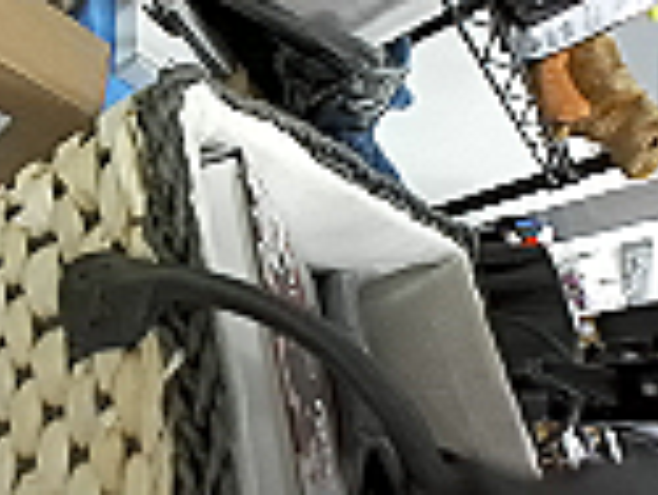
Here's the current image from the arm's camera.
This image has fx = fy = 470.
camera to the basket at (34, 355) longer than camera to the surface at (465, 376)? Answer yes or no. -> no
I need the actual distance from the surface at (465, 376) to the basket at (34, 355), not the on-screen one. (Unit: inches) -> The Euclidean distance from the surface at (465, 376) to the basket at (34, 355) measures 13.6 in.
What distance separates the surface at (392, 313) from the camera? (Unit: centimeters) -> From the lens, the surface at (392, 313) is about 45.1 cm away.
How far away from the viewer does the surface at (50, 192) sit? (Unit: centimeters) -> Seen from the camera, the surface at (50, 192) lies at a depth of 19.6 cm.
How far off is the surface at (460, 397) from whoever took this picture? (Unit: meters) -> Relative to the camera, the surface at (460, 397) sits at a depth of 0.419 m.
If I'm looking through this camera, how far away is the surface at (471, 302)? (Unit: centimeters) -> The depth of the surface at (471, 302) is 44.3 cm.
